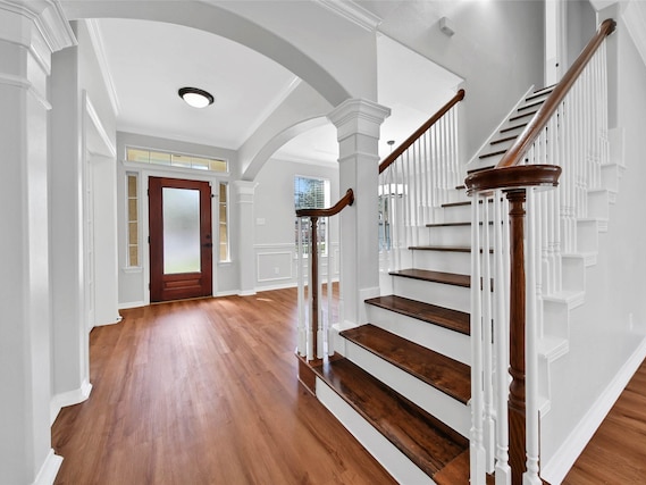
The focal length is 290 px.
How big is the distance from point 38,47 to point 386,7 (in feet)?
6.79

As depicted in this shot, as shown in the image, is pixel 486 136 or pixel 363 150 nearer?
pixel 363 150

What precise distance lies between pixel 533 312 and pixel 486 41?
11.7 ft

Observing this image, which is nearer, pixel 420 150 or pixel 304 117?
pixel 420 150

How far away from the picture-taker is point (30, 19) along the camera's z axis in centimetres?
110

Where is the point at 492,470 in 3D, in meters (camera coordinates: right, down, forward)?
(0.59, 0.79, 0.97)

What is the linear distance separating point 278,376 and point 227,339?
998mm

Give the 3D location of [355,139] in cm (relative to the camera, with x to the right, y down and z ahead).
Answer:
(23, -72, 198)

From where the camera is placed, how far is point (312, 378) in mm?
1863

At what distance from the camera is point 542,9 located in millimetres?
3739

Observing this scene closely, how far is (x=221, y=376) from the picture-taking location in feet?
7.01

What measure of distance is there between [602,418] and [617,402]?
305 mm

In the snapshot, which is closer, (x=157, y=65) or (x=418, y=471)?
(x=418, y=471)

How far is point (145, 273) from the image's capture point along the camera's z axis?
4.36 metres

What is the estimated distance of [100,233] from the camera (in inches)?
136

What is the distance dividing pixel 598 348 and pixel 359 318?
1.34 meters

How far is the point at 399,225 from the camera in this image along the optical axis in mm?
2384

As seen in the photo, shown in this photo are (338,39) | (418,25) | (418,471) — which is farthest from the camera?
(418,25)

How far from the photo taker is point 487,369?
856 mm

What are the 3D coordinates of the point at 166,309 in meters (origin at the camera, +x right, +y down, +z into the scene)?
(-2.18, 0.94, 4.12)

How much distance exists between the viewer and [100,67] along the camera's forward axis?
2.71 meters

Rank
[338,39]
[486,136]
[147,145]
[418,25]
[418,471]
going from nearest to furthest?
[418,471] < [338,39] < [418,25] < [486,136] < [147,145]

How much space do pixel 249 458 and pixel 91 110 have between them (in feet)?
8.99
